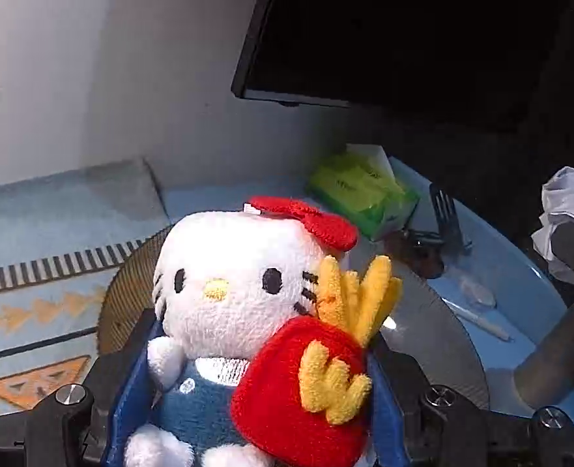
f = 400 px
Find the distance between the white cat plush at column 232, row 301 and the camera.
Approx. 10.1 cm.
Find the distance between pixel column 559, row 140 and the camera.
Approx. 138.6 cm.
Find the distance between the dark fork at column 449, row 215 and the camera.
Approx. 50.1 cm.
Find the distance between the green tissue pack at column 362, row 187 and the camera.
Approx. 53.0 cm.
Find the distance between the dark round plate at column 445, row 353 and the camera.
Approx. 29.7 cm.
